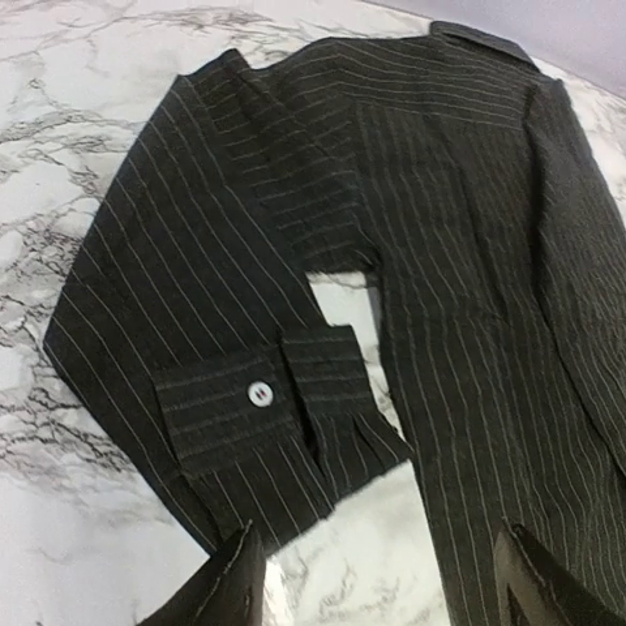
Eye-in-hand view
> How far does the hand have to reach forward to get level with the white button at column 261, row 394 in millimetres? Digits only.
114
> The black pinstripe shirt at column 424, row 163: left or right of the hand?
right
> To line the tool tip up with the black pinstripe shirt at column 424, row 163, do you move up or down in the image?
up
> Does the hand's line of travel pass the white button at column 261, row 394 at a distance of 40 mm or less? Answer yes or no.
no
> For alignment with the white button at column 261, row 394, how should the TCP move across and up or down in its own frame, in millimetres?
left by 58, then down by 33
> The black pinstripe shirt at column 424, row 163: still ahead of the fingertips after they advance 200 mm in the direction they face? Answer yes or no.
yes
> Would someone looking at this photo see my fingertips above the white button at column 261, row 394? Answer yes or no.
no
